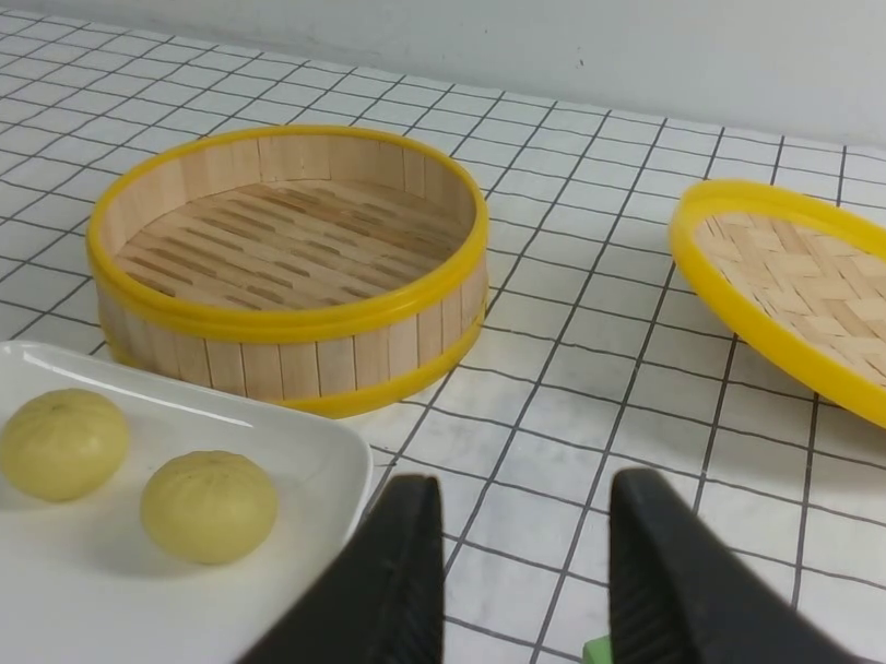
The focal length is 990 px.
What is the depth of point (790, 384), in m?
0.54
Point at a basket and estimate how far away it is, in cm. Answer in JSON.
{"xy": [285, 241], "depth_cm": 60.7}
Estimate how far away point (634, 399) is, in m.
0.53
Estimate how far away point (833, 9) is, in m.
0.75
